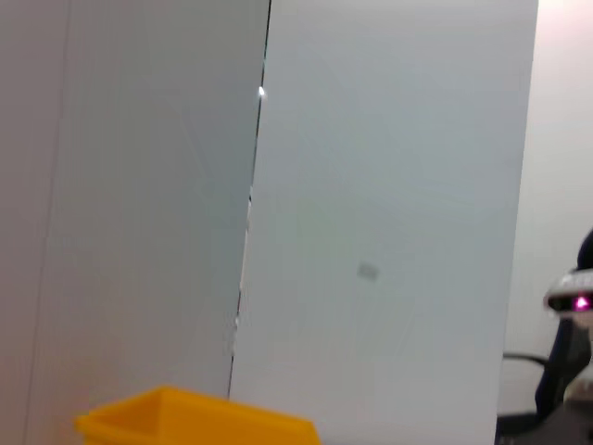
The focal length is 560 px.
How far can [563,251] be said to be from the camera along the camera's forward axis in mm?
2380

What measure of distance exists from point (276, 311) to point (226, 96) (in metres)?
0.334

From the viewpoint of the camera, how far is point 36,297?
1.696ft

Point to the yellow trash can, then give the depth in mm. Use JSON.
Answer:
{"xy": [199, 422], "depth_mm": 612}

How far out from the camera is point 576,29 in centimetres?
237.2

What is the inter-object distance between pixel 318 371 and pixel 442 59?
1.644 ft

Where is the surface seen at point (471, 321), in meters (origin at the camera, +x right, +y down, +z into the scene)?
(0.259, 0.139, 0.813)

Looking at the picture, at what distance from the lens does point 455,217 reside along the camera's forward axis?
82.3 cm

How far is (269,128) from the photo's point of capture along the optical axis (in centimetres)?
89.4

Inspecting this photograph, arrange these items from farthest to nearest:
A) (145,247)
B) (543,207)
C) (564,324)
(543,207) → (564,324) → (145,247)

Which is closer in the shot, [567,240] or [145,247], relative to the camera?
[145,247]

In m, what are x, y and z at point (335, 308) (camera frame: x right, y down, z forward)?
(0.070, 0.128, 0.861)

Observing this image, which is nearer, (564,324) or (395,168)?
(395,168)

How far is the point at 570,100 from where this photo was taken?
2.374 m

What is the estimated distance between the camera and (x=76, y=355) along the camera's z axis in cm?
57.0

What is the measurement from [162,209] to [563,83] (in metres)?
2.212

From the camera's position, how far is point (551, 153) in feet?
7.879

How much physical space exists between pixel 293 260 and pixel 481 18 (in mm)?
451
